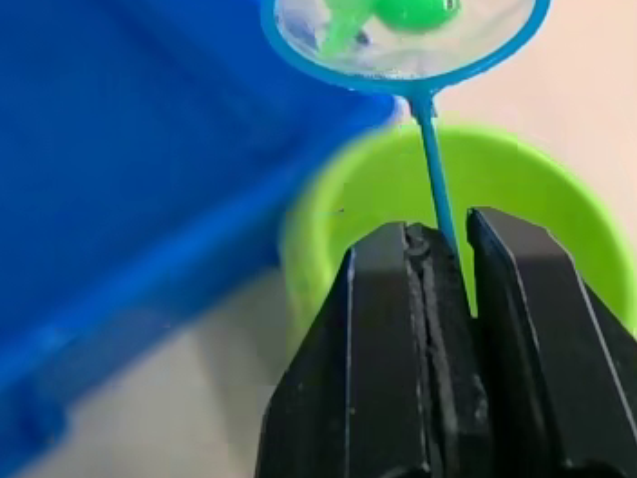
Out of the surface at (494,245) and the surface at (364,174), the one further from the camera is the surface at (364,174).
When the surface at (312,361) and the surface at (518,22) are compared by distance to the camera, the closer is the surface at (312,361).
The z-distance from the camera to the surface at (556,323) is 0.065 m.
